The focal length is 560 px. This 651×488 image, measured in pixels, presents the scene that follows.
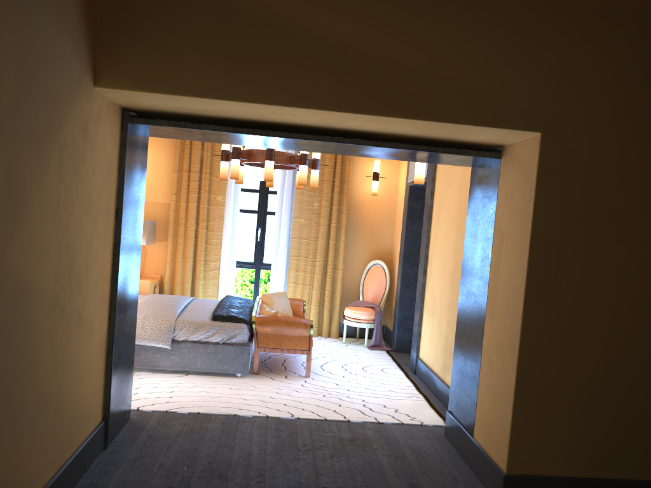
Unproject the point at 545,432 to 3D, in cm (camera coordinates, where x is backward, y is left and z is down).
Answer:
(-334, -130, 105)

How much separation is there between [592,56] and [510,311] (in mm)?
1542

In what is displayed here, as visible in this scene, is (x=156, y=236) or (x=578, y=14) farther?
(x=156, y=236)

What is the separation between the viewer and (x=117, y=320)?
3.68 meters

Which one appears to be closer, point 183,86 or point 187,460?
point 183,86

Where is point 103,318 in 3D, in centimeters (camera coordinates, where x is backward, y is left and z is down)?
(-351, 138, 39)

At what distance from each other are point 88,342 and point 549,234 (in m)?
2.73

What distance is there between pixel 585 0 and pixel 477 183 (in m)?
1.39

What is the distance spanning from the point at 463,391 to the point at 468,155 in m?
1.71

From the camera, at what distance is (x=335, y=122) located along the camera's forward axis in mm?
3450

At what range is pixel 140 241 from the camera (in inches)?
162

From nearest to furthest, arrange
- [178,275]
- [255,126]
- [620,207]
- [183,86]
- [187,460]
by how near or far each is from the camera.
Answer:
[183,86] < [620,207] < [187,460] < [255,126] < [178,275]

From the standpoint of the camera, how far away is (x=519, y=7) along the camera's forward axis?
10.4 feet

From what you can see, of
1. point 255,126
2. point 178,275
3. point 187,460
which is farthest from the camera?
point 178,275

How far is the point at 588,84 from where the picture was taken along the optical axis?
3.23 metres

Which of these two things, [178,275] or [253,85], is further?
[178,275]

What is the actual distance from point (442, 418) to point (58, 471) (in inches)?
121

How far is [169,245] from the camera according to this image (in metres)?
7.60

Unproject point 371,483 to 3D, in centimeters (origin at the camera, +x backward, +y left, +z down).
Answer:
(-350, -29, 141)

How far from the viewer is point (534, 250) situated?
3262 millimetres

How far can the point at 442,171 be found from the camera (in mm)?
5903

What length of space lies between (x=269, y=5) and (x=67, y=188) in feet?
4.71

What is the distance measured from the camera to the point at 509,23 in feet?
10.4
